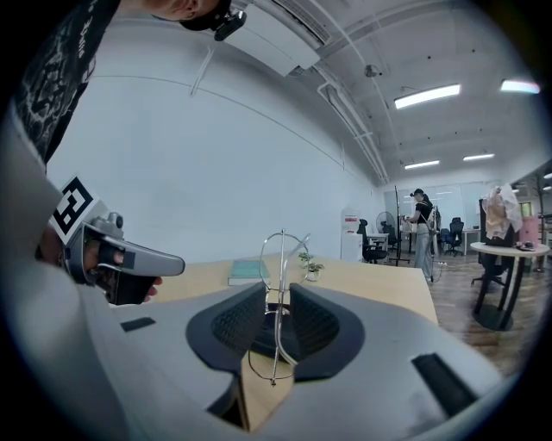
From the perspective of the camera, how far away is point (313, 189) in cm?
166.1

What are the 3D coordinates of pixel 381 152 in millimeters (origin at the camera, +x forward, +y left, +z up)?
(3775, -3958, 2402)

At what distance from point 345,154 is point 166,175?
3239 mm

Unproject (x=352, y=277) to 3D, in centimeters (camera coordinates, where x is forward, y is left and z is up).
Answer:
(52.4, -35.7, -28.6)

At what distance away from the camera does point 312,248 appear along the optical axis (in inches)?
61.75

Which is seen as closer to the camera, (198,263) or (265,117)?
(198,263)

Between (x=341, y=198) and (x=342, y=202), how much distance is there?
96 mm

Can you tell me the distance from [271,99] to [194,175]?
1386 millimetres

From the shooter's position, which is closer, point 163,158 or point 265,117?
point 163,158

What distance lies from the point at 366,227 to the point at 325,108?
3.279 metres

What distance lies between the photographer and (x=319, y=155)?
185.4 centimetres

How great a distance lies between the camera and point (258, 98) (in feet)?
3.852

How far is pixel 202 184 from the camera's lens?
82.5 cm

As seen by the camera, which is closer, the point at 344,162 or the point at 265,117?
the point at 265,117

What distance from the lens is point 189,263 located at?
67.9 centimetres

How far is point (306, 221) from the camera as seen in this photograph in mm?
1517

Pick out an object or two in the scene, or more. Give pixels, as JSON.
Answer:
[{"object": "thin wire glasses", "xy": [280, 250]}]

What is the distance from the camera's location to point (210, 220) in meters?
0.850
